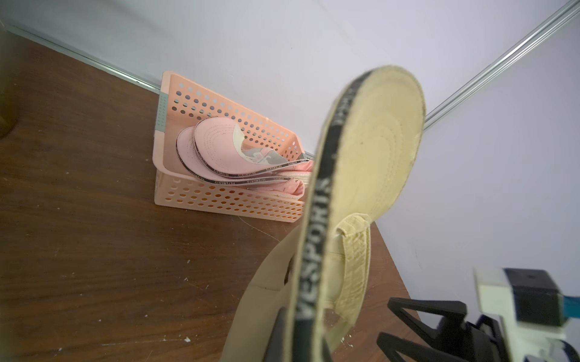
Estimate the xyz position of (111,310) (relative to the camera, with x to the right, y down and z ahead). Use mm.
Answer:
(-188, 112, 213)

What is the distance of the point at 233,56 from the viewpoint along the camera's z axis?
415mm

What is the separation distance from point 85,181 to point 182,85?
197 mm

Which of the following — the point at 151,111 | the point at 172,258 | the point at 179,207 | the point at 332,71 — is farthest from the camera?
the point at 332,71

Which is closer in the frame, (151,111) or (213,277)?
(213,277)

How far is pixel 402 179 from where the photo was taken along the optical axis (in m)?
0.13

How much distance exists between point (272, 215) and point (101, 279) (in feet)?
0.84

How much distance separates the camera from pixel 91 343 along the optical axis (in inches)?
7.60

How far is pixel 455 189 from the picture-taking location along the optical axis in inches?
24.39

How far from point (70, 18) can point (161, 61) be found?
0.398ft

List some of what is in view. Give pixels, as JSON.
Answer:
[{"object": "brim", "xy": [370, 150]}]

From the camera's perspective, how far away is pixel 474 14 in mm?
448

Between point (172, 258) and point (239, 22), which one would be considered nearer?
point (172, 258)

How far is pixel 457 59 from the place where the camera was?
532 millimetres

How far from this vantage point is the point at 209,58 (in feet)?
1.34

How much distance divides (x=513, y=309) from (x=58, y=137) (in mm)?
509

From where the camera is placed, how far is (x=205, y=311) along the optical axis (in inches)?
10.52

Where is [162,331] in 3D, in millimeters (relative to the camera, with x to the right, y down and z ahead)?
(-145, 143, 231)
